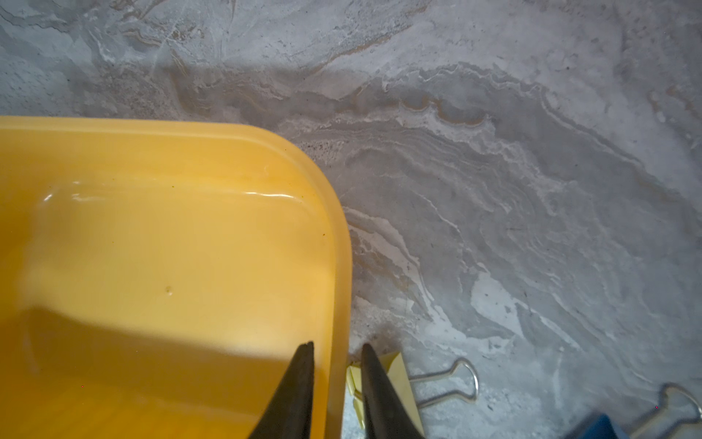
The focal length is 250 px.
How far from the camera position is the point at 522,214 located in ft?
0.466

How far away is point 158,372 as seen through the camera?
0.157 meters

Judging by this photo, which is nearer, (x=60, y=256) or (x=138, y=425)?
(x=138, y=425)

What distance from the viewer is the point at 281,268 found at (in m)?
0.153

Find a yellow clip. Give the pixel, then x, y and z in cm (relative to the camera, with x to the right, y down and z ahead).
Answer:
(405, 384), at (4.0, 9.0, 14.1)

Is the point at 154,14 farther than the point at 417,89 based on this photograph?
Yes

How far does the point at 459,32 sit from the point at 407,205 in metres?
0.107

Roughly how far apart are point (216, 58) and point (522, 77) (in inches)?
7.85

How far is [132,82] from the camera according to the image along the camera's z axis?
18.1 centimetres

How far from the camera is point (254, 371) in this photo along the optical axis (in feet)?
0.496

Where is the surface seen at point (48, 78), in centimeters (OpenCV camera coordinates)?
(-22.5, -10.0, 19.1)

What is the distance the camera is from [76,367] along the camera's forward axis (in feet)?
0.532

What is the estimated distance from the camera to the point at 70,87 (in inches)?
7.38

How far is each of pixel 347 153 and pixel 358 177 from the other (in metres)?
0.017

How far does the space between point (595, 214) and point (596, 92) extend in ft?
0.218

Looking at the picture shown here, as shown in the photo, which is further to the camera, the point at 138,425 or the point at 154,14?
the point at 154,14

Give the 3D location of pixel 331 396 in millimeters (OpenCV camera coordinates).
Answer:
(-2, 54, 80)

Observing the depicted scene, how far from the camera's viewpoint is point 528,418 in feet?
0.443
